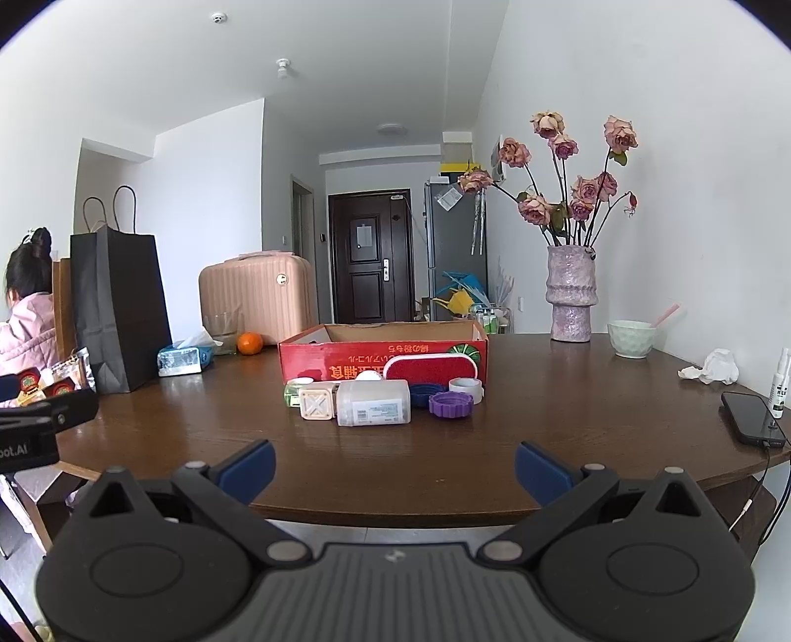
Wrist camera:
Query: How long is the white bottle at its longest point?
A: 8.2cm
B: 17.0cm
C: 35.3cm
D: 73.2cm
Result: A
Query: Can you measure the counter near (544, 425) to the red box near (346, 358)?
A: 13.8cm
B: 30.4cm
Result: B
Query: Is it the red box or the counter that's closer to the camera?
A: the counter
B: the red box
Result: A
